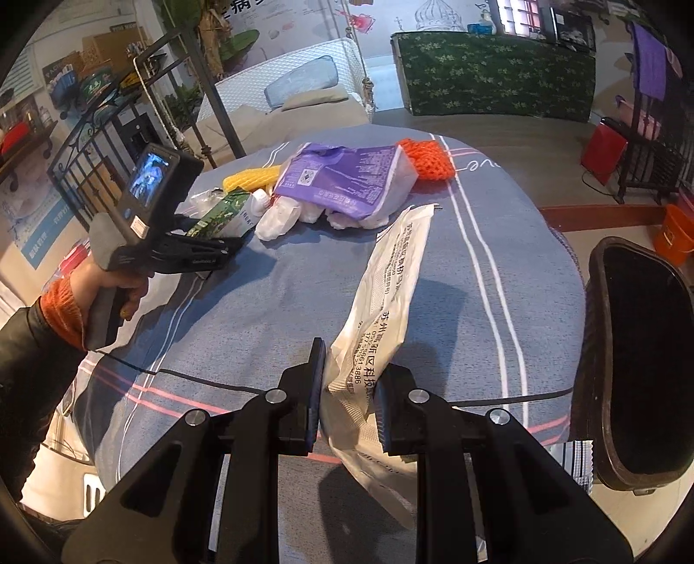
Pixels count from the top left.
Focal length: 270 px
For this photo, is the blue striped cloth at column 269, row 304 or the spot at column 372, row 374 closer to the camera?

spot at column 372, row 374

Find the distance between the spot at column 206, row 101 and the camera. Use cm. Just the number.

136.4

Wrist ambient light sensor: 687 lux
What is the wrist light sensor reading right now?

The wrist ambient light sensor reads 687 lux.

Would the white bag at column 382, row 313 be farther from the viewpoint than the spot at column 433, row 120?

No

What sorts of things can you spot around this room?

There is a cloth-covered table with plastic packaging and knitted-looking yellow and orange items, plus a hand-held gripper, a dark bin, a cushioned swing seat, a green patterned cover and some plants.

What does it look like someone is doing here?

Someone seems to be using hand-held grippers to pick up packaging and other items from a table, perhaps to tidy them away.

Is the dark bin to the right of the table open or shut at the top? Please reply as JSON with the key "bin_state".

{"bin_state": "open"}

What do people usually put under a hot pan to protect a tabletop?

A trivet or heat mat

